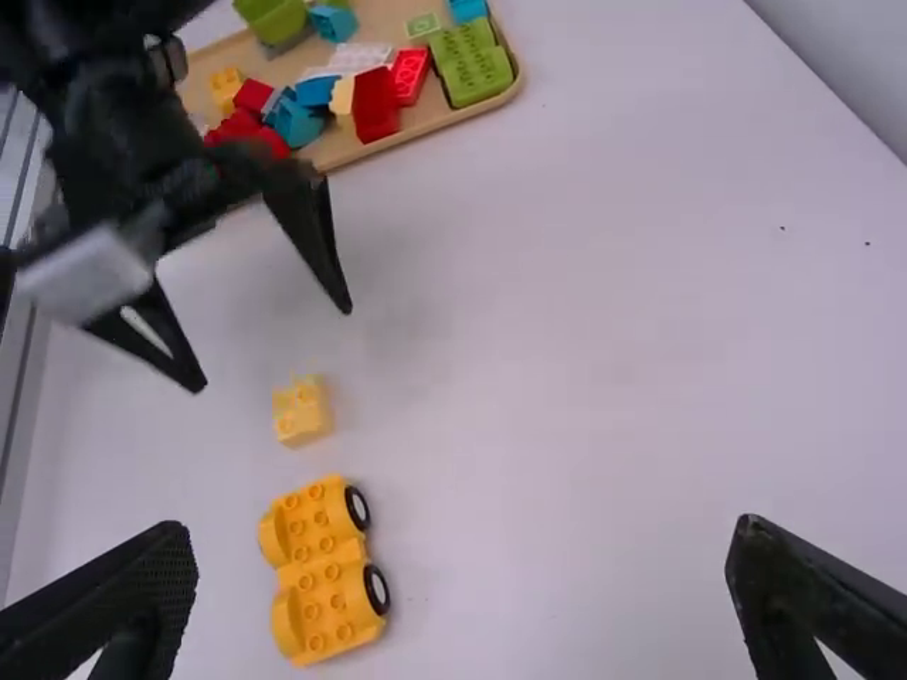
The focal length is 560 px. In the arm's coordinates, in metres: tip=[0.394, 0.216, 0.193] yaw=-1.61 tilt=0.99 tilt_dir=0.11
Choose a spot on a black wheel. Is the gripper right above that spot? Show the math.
Black wheel: at (376, 587)
Spot straight below the gripper: (561, 624)
Offset right in the picture ≈ -0.100 m
Offset up in the picture ≈ 0.020 m
Picture right, in the arm's axes = (cos(yaw), sin(yaw)) = (cos(-1.61), sin(-1.61)) = (-0.039, -0.999)
Picture up, in the arm's axes = (-sin(yaw), cos(yaw)) = (0.999, -0.039)
Move = offset right × picture right + offset up × picture up = -0.100 × (-0.039, -0.999) + 0.020 × (0.999, -0.039) = (0.024, 0.099) m
Target = tip + move = (0.394, 0.216) + (0.024, 0.099) = (0.418, 0.315) m
Length of the move = √(0.024² + 0.099²) = 0.102 m
Lined up (within 0.02 m)? 0.102 ≥ 0.02, so no
